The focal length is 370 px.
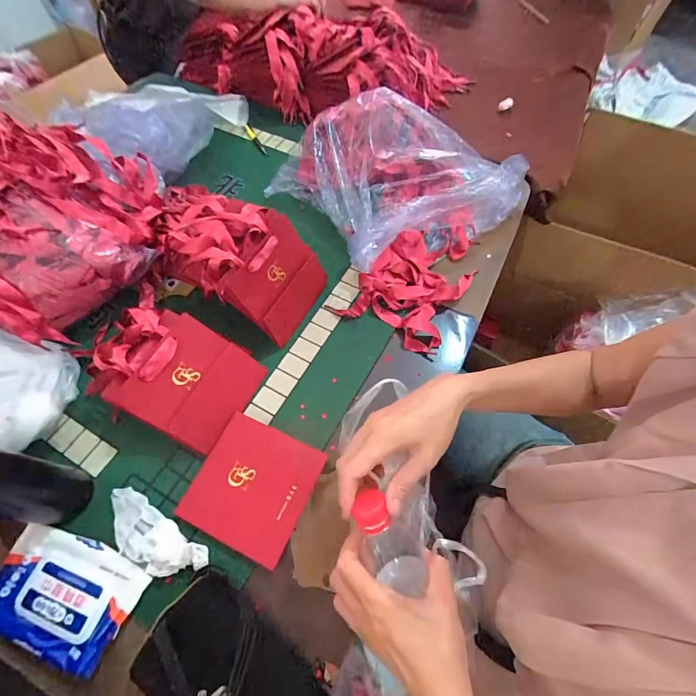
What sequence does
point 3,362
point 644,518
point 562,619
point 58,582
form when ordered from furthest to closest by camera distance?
point 3,362, point 58,582, point 562,619, point 644,518

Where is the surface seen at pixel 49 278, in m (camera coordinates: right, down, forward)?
(-0.391, -0.090, 0.480)

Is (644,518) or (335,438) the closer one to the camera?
(644,518)

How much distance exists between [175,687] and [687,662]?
404 millimetres

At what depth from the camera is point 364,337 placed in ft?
1.818

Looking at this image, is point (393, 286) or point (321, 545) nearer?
point (321, 545)

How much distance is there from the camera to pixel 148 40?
119.6 cm

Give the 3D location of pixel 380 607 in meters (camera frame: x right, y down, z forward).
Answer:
(0.026, 0.206, 0.292)

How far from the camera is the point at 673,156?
107.3 centimetres

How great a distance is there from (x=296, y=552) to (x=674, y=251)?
139.7 cm

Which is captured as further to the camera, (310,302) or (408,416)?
(310,302)

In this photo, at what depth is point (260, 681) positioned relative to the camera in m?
0.363

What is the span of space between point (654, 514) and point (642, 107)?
1.899 m

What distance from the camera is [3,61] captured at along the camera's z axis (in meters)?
1.521

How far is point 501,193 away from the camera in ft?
1.840

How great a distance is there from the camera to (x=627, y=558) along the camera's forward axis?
0.790ft

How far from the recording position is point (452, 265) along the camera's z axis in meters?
0.607

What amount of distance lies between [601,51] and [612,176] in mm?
385

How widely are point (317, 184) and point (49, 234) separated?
0.400 meters

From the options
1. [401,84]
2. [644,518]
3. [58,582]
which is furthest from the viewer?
[401,84]

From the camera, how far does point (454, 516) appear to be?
54.6 cm

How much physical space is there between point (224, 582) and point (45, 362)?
1.291ft

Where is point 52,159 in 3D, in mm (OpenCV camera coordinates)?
(-424, -271, 527)
